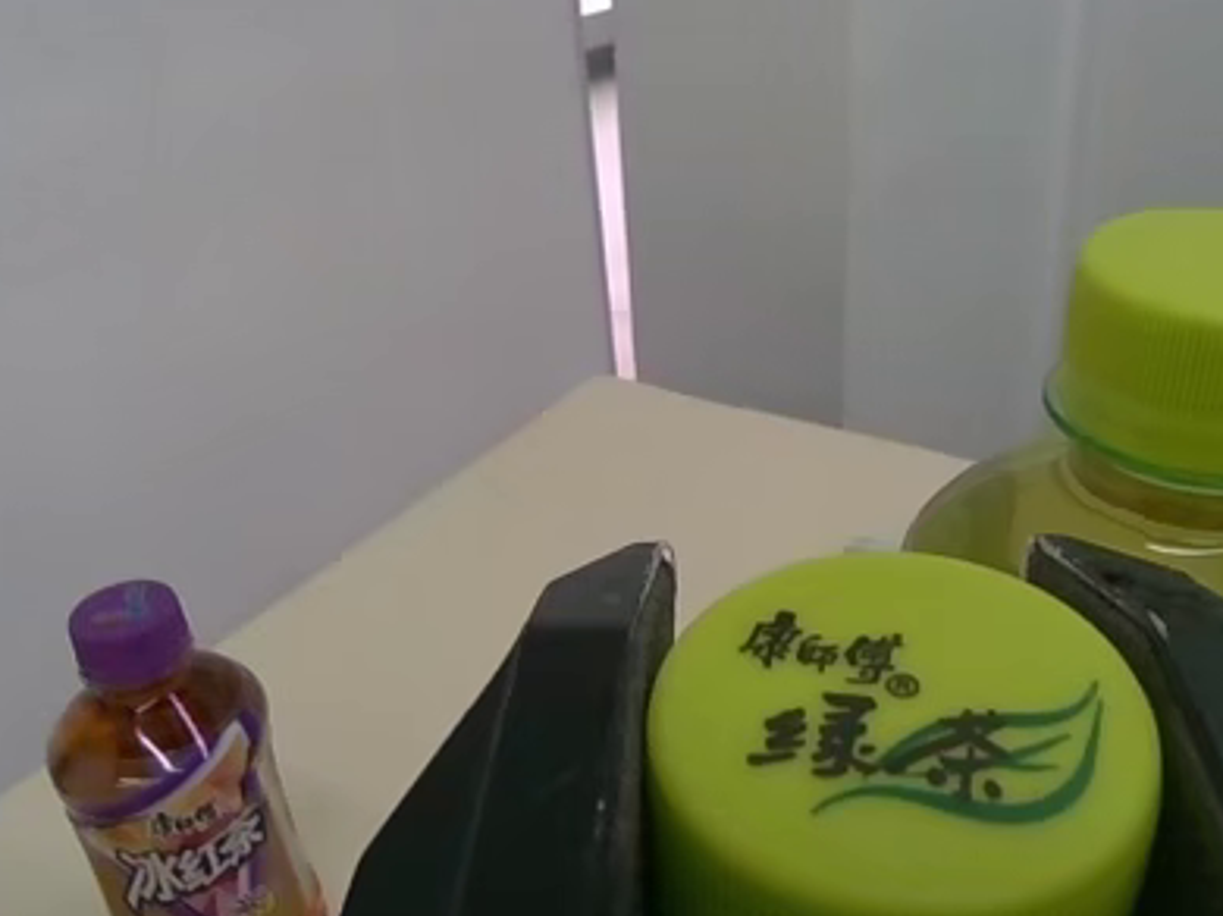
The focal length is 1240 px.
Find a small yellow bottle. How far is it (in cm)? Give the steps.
Position in the image: (907, 757)
Edge pixels: (656, 883), (1139, 883)
Size in pixels = 1139 - 656 = 483 px
Actual size ≈ 2.6 cm
Distance from the camera = focal length × actual size / size in pixels = 1240 × 2.6 / 483 = 6.7 cm
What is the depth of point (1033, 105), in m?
0.80
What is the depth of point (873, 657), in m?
0.08
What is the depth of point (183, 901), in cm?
35.9
